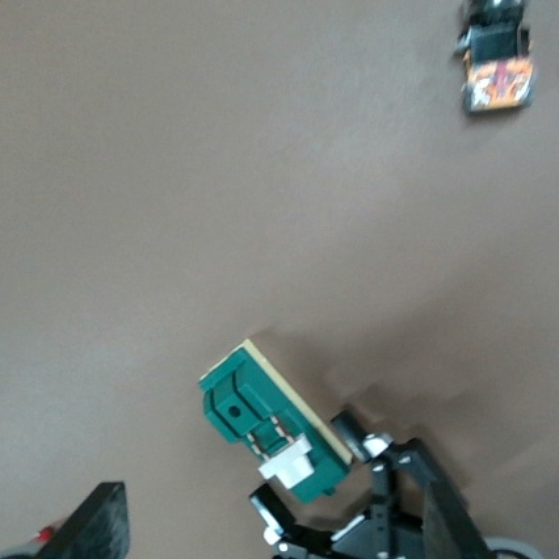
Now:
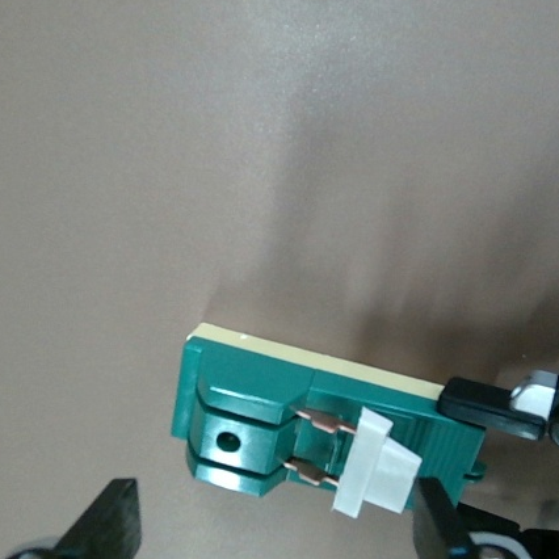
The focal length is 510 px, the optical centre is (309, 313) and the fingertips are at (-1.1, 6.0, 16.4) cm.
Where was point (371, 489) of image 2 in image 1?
[282, 471]
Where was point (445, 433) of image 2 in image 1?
[329, 466]
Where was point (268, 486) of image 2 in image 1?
[235, 440]
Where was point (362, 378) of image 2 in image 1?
[309, 420]
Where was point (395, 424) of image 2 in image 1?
[312, 449]
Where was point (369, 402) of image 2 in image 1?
[306, 432]
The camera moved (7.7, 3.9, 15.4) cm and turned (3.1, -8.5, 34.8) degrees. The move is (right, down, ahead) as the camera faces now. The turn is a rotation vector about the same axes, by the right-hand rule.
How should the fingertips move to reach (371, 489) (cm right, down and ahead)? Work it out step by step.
Match in image 1: (282, 471)
Lens distortion: small
With the camera's turn undone = (282, 471) rotated by (-3.1, 8.5, -34.8) degrees = (460, 467)
Disparity in x = 460 - 371 = 89 px
Pixels from centre = 460 - 309 = 151 px
Depth = (focal length × move right - pixels from centre × move ahead) / disparity = (510 × 7.7 - 151 × 15.4) / 89 = (3927 - 2325.4) / 89 = 1601.6 / 89 = 18.0 cm
Right of the camera = (x - centre x) × depth / focal length = (371 - 309) × 18.0 / 510 = 2.2 cm
Down from the camera = (y - centre y) × depth / focal length = (489 - 313) × 18.0 / 510 = 6.2 cm
Offset = (right, down, depth) - fingertips = (2.2, 6.2, 18.0) - (-1.1, 6.0, 16.4) = (3.3, 0.2, 1.6) cm
Between the fingers? no
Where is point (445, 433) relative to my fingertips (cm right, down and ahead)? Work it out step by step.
Match in image 1: (329, 466)
Lens distortion: small
With the camera's turn undone = (329, 466) rotated by (-3.1, 8.5, -34.8) degrees = (499, 436)
Disparity in x = 499 - 445 = 54 px
Pixels from centre = 499 - 309 = 190 px
Depth = (focal length × move right - pixels from centre × move ahead) / disparity = (510 × 7.7 - 190 × 15.4) / 54 = (3927 - 2926) / 54 = 1001 / 54 = 18.5 cm
Right of the camera = (x - centre x) × depth / focal length = (445 - 309) × 18.5 / 510 = 4.9 cm
Down from the camera = (y - centre y) × depth / focal length = (433 - 313) × 18.5 / 510 = 4.4 cm
Offset = (right, down, depth) - fingertips = (4.9, 4.4, 18.5) - (-1.1, 6.0, 16.4) = (6.0, -1.6, 2.1) cm
Between the fingers? no
